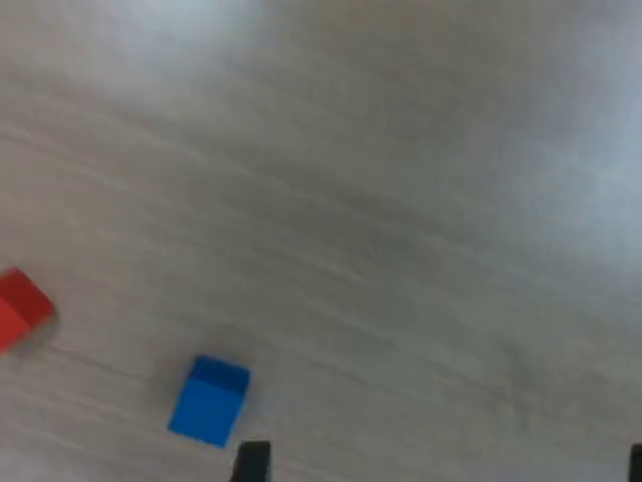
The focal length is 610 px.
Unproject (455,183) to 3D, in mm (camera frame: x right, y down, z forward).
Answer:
(59, -26, 266)

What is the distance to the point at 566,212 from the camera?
10.61 inches

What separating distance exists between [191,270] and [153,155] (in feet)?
0.170

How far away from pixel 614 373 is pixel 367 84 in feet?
0.564

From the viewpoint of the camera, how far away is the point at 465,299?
0.902 feet

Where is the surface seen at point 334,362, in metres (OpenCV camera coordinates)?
(0.007, 0.054, 0.278)

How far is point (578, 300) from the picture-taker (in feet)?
0.907

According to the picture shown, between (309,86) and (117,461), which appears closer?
(309,86)

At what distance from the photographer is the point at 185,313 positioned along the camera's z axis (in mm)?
272

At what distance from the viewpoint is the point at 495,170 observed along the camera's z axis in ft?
0.871

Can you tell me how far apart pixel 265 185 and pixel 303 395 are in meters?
0.097

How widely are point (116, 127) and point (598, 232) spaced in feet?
0.695

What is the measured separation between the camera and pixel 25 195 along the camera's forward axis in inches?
10.28

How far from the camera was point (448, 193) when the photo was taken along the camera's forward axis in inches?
10.49

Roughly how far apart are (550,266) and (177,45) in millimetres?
186

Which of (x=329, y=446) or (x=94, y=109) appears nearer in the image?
(x=94, y=109)

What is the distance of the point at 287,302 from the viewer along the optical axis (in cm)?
27.3

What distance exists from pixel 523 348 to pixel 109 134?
0.204 metres

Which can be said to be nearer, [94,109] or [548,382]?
[94,109]

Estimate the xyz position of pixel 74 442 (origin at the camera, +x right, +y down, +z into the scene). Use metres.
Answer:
(-0.111, 0.090, 0.280)

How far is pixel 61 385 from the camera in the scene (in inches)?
10.85
